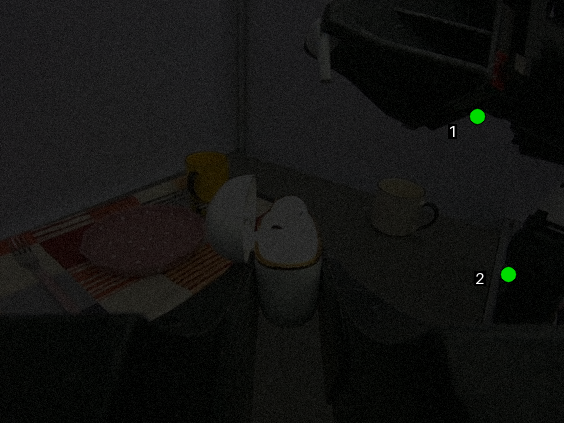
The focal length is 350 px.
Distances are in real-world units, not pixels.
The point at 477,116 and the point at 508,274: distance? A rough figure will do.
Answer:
32cm
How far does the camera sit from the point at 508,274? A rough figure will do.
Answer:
55cm
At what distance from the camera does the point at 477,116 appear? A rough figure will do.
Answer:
69cm
